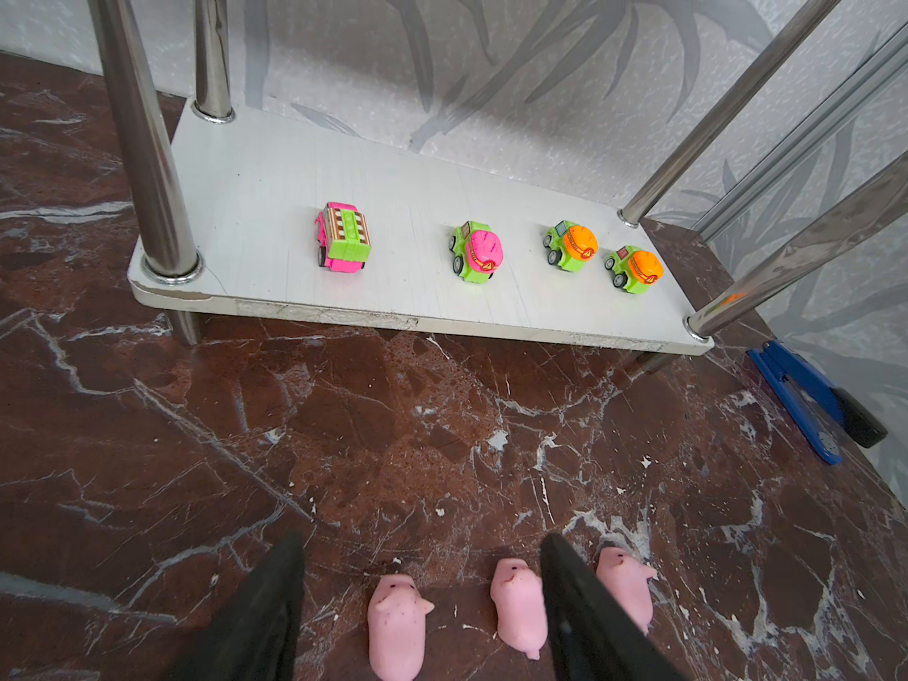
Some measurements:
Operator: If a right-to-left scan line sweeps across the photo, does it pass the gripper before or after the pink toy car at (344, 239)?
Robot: before
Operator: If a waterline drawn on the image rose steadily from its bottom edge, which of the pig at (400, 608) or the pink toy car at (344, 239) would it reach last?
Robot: the pink toy car
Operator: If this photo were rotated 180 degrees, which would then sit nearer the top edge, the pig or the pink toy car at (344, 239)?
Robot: the pig
